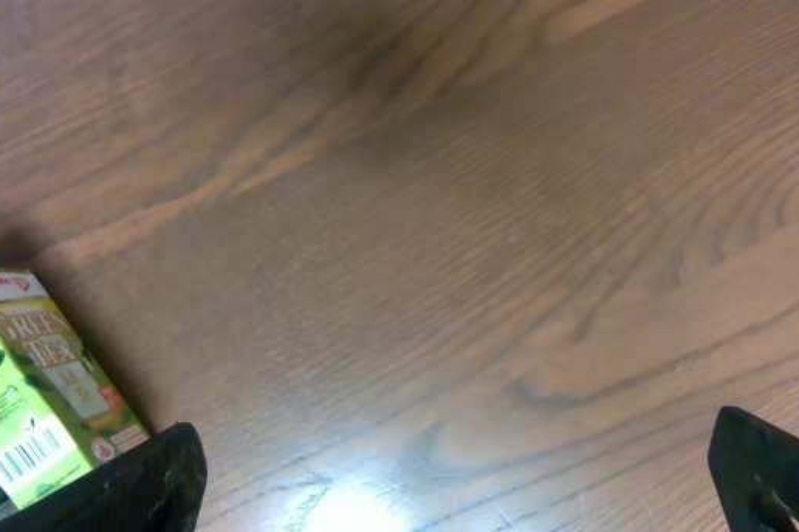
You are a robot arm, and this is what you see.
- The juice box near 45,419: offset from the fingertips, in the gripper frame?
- left by 19.0 cm; down by 8.8 cm; forward by 11.2 cm
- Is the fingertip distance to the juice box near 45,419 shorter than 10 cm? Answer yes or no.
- no
